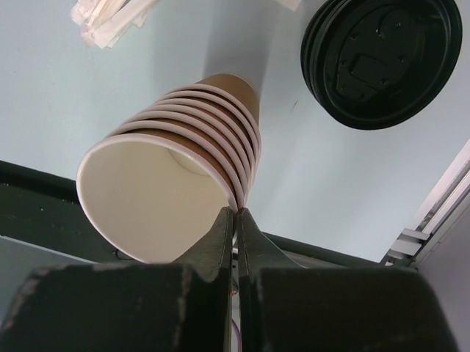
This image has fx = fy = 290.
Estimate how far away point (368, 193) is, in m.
0.316
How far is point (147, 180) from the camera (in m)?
0.189
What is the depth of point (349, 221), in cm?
34.1
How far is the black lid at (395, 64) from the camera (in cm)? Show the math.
Real size ≈ 9.6 cm
Endpoints: (302, 64), (454, 64)
Size in pixels = 454 − 302 = 152 px
Depth = focal length × real size / size in pixels = 290 × 9.6 / 152 = 18.3 cm
